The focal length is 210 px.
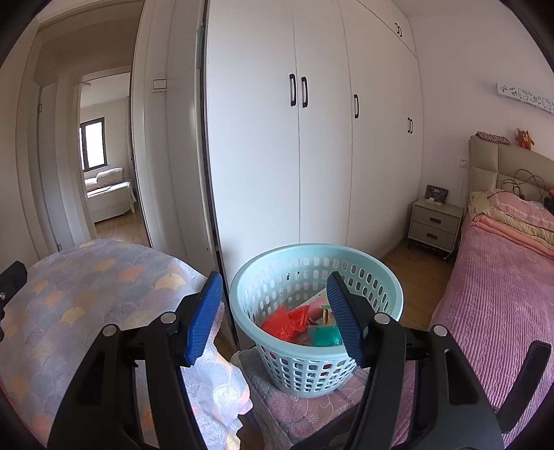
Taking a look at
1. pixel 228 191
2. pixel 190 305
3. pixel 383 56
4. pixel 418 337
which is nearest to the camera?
pixel 418 337

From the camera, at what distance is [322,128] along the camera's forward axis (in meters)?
0.788

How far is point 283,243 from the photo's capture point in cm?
82.3

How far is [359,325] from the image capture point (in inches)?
2.84

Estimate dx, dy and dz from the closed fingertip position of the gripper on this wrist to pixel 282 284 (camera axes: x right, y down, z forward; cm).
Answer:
(1.2, 8.7, 30.3)

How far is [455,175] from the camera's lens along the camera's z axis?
4.813 feet

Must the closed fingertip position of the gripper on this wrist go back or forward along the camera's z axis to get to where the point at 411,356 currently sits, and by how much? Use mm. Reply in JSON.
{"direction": "back", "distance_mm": 71}

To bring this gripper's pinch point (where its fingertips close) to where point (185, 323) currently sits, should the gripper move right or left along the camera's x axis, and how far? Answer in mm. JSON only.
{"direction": "left", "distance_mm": 38}

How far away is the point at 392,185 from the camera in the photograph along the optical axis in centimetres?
136.5

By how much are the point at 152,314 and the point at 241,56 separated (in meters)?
0.676

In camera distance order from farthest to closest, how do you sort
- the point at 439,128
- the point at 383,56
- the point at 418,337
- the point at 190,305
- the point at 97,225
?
1. the point at 97,225
2. the point at 439,128
3. the point at 383,56
4. the point at 190,305
5. the point at 418,337

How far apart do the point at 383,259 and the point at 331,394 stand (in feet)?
4.829

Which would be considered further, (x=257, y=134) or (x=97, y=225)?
(x=97, y=225)

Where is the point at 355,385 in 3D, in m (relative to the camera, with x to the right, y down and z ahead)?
(0.169, 0.347, 0.339)

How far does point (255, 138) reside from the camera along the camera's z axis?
2.012ft

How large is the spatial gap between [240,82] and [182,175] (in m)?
0.448

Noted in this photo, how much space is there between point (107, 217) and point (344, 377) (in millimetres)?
3951

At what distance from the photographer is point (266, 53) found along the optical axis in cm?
53.0

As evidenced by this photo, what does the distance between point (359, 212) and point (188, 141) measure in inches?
37.18

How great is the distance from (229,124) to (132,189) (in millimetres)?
3785

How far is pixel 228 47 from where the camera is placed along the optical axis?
0.446 m

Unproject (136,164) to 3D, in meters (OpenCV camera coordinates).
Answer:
(-0.699, -0.300, 0.873)

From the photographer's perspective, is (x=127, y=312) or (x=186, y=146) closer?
(x=127, y=312)

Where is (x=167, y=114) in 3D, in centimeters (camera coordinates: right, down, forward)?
(-55.3, -56.4, 87.7)

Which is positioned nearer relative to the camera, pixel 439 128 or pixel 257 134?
pixel 257 134

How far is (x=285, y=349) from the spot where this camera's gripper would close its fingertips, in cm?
12.7

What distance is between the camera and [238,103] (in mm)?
538
